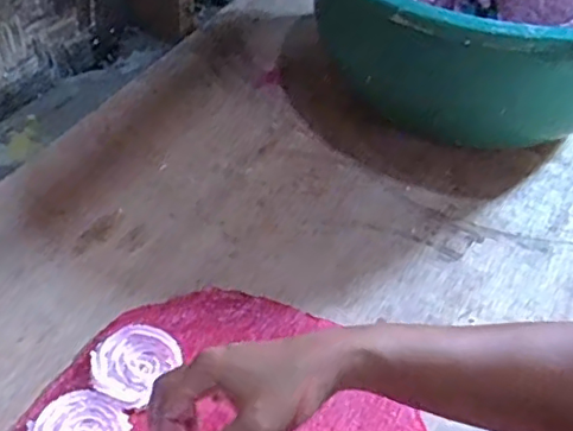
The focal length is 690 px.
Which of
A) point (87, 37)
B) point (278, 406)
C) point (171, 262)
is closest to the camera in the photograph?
point (278, 406)

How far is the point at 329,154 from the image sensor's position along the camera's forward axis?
2.589ft

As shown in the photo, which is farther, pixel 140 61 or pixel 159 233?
pixel 140 61

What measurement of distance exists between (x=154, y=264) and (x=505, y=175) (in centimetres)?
39.9

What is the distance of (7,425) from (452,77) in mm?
512

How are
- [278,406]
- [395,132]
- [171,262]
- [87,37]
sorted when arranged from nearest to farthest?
[278,406], [171,262], [395,132], [87,37]

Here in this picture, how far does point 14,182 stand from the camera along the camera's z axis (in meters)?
0.718

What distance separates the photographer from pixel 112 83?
1003mm

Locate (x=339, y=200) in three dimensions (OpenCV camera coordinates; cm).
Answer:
(5.7, -1.7, 74.3)

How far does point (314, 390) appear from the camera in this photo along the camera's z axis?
0.414 m

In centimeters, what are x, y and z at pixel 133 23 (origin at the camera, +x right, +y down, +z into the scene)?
(-23.3, -29.3, 104.7)

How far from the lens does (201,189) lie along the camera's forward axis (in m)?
0.751

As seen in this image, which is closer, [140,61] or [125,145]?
[125,145]

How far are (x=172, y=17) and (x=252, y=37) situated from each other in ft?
0.560

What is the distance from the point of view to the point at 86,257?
672mm

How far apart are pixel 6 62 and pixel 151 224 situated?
37.9 centimetres

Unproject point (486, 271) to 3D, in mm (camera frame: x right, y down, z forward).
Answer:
(195, 54, 678)

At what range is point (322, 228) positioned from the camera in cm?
71.5

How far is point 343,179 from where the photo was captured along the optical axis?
764 mm

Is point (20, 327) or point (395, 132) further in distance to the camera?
point (395, 132)

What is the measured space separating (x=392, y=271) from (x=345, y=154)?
0.171 m

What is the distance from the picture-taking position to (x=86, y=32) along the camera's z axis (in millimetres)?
1015

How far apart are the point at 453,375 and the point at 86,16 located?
79.3 cm
